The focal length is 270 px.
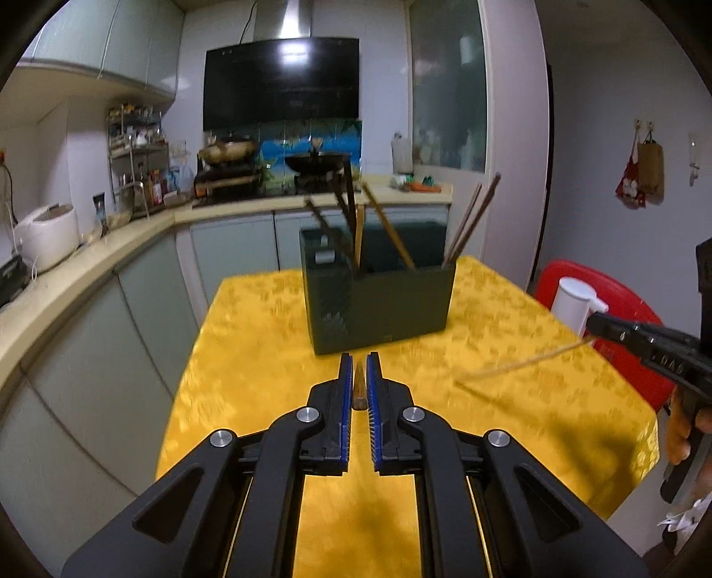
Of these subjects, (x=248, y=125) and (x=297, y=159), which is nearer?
(x=297, y=159)

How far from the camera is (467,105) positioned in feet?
2.735

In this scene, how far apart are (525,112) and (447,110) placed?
0.396 meters

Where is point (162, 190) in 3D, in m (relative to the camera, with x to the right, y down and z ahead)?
(-0.997, -0.540, 1.088)

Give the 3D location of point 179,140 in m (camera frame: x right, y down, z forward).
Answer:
(-1.034, -0.908, 1.174)

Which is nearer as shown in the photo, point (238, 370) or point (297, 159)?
point (238, 370)

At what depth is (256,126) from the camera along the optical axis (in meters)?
1.264

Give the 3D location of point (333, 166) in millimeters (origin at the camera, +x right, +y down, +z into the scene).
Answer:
(-97, -592, 1157)

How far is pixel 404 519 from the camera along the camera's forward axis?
0.574 ft

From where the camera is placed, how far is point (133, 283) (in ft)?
2.118

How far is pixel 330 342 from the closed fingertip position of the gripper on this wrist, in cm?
24.2

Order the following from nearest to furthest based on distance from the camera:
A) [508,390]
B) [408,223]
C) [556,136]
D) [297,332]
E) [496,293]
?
1. [508,390]
2. [408,223]
3. [297,332]
4. [496,293]
5. [556,136]

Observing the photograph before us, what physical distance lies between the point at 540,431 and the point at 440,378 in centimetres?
15.3

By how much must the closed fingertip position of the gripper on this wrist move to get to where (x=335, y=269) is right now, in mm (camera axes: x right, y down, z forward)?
(-23, -65, 190)

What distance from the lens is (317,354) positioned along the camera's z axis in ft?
1.228

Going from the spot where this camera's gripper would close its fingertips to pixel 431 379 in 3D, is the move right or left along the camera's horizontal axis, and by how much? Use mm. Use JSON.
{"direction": "right", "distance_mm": 98}

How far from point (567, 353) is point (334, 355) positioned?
0.384 m

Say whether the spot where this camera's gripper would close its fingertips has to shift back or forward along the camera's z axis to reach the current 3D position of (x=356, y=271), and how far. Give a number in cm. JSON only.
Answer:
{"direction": "forward", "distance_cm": 19.6}

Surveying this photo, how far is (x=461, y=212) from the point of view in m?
1.052

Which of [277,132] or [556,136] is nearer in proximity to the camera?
[277,132]

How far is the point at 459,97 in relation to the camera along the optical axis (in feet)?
2.871

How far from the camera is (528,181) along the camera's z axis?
2.748 ft

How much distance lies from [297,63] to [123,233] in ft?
3.817

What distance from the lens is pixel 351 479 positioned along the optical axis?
21.5cm

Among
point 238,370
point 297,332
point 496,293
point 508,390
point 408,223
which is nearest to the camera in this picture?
point 508,390

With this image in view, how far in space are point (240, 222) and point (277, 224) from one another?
0.490 feet

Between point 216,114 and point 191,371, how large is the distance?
138.6 centimetres
